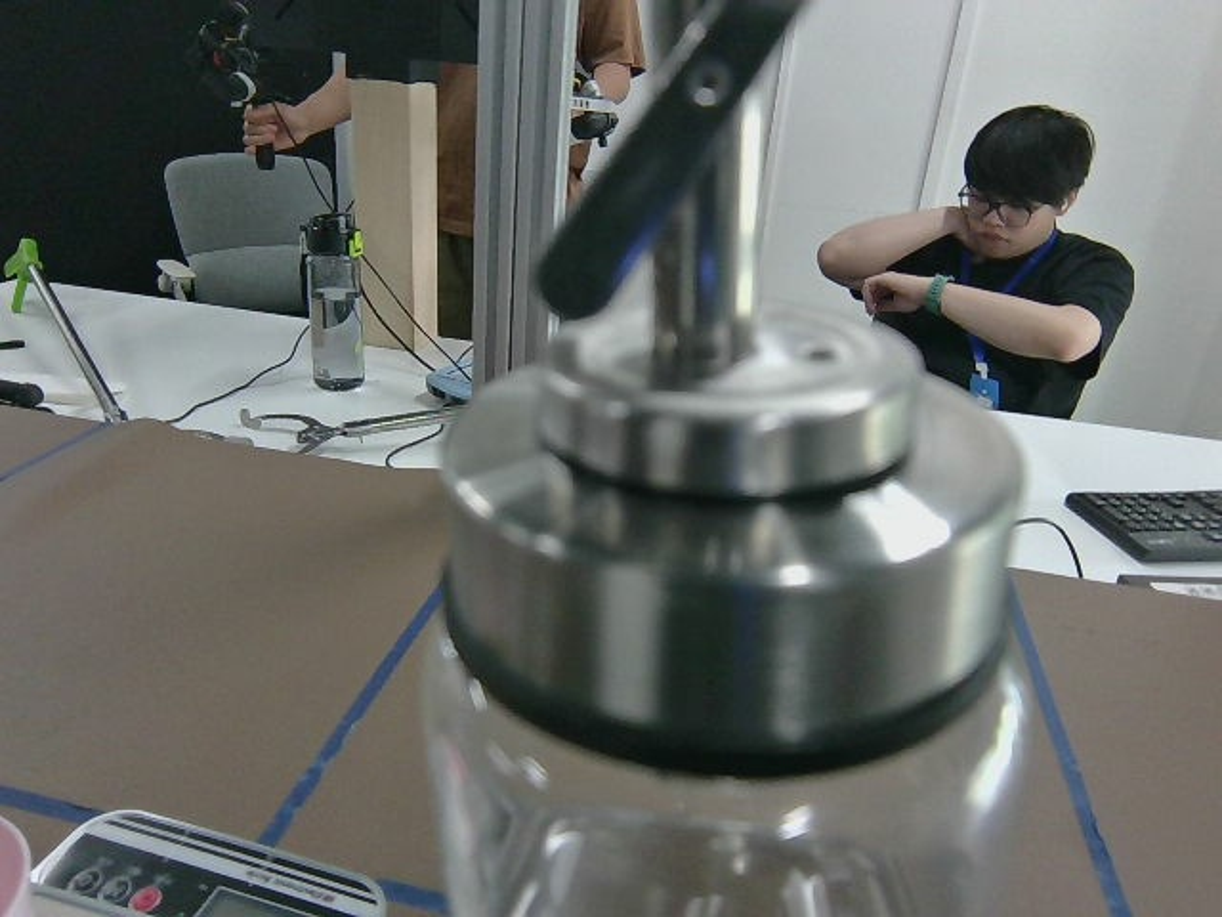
Q: Measure the width of the bottle @ (329, 237) from the image.
(a) 6.4 cm (b) 4.0 cm (c) 16.6 cm (d) 10.3 cm
A: (a) 6.4 cm
Q: In this picture, how far from the camera is the bottle @ (329, 237)?
(a) 218.6 cm (b) 115.0 cm
A: (b) 115.0 cm
Q: How long is the bottle @ (329, 237) in actual size?
(a) 23.4 cm (b) 34.8 cm
A: (a) 23.4 cm
